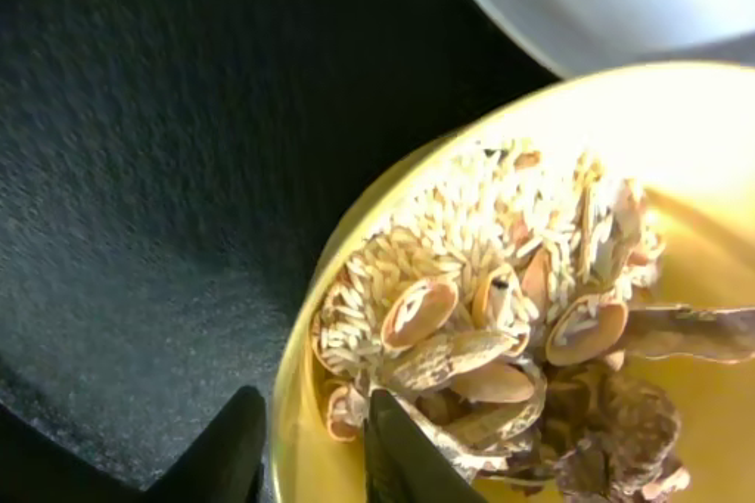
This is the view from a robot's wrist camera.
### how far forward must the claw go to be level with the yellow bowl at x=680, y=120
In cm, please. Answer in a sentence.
Along where the gripper points, the separation between its tips and the yellow bowl at x=680, y=120 is 1.9 cm.

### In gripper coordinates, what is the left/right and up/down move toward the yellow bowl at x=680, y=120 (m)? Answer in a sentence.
It's 0.069 m right and 0.054 m up in the gripper's frame.

